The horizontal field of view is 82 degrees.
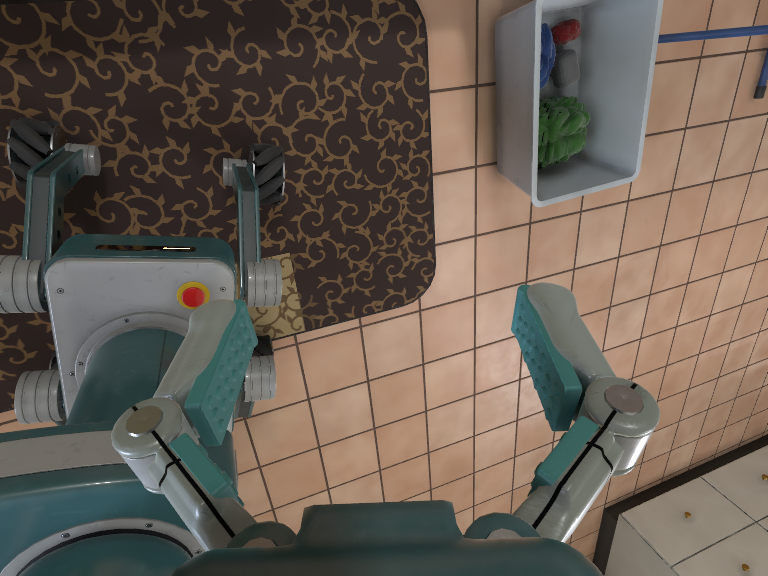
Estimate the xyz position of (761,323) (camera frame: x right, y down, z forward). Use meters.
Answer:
(1.870, 0.176, 2.203)

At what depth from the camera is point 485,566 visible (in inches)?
2.06

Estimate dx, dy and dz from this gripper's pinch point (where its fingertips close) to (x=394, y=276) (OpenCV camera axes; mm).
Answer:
(32, -41, 1230)

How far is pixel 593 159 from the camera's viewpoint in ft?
4.38

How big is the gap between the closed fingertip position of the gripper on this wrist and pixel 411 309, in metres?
1.31

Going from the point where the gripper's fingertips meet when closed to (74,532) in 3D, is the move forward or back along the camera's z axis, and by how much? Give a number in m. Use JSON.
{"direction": "forward", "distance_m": 0.239}

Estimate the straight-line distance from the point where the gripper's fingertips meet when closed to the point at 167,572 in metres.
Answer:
0.38

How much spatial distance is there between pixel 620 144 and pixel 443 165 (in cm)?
49.4

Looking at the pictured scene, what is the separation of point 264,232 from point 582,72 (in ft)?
3.30

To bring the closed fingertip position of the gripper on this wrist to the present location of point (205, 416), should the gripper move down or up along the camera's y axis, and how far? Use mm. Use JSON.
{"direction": "down", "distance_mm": 20}

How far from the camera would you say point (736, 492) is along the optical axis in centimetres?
234.5

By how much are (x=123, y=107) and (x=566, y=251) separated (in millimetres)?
1365

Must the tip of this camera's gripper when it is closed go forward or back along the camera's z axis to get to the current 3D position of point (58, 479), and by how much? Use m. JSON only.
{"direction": "forward", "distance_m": 0.227}

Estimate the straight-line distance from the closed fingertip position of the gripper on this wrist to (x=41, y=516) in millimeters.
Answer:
387

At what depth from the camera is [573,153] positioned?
127.1 centimetres

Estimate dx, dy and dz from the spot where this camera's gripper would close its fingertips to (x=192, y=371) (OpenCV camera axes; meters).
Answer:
(-0.041, 0.012, -0.024)

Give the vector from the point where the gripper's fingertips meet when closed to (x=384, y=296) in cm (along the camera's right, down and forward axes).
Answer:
(0.2, 2.0, 124.7)

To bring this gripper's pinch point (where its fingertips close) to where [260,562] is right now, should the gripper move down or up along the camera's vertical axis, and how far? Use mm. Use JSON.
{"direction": "down", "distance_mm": 27}

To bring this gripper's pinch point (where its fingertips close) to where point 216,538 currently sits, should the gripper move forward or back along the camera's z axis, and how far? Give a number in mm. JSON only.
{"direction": "back", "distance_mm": 47}

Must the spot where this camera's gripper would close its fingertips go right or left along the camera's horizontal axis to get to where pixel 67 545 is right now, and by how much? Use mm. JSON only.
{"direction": "left", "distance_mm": 253}
